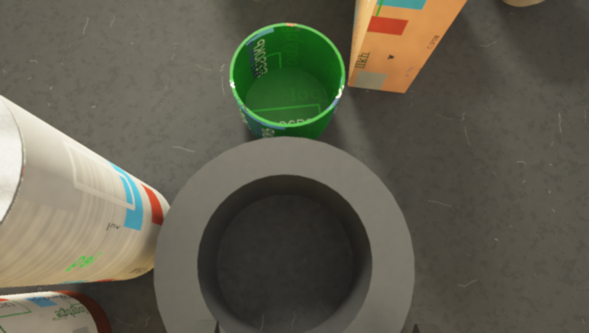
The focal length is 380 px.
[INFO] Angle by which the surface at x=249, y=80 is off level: 84°
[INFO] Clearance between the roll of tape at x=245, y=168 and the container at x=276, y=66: 0.007 m
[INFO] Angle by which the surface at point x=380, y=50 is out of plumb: 0°
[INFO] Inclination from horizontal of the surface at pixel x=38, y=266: 90°
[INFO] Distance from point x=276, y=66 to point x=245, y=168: 0.088 m
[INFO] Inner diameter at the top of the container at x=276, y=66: 0.056 m
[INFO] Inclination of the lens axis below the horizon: 75°
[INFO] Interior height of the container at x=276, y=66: 0.040 m
